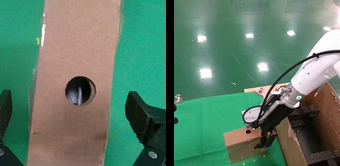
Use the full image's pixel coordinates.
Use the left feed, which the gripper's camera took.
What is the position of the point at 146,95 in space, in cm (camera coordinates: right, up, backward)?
(12.6, -2.7, -40.1)

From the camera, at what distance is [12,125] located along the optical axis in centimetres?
34.8

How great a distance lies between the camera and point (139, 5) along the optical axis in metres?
0.414

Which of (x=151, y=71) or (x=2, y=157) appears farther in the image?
(x=151, y=71)

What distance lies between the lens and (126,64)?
1.311 ft

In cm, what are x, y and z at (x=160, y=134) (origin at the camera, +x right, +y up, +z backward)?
(4.0, -2.7, -10.4)

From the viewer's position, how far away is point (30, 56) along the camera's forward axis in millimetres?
362

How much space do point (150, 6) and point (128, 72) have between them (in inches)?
5.84

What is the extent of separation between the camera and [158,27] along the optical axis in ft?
1.366

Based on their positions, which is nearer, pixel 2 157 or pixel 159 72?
pixel 2 157

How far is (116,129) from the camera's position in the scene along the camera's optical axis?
1.270ft

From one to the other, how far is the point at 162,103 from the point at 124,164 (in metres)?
0.144

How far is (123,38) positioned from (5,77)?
0.250m

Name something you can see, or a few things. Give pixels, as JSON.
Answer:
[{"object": "cardboard box", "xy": [77, 71]}]

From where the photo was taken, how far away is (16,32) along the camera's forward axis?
1.184ft

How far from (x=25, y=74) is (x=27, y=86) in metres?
0.023

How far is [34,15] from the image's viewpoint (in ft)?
1.208
